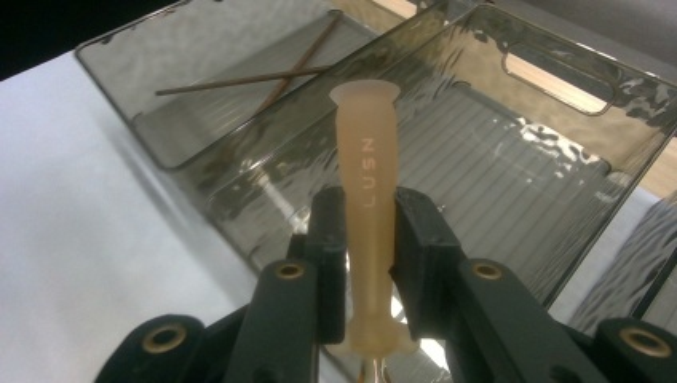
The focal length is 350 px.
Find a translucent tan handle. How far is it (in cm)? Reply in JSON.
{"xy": [363, 98], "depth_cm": 8.0}
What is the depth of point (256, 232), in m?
0.233
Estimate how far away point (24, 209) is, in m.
0.273
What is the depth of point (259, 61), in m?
0.354
